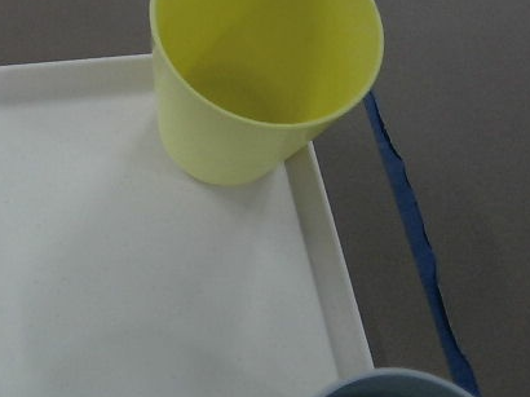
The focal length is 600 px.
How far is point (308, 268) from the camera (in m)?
0.25
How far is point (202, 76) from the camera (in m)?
0.27
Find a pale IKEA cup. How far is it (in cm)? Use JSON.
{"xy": [268, 35], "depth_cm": 24.8}
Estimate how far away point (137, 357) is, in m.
0.23
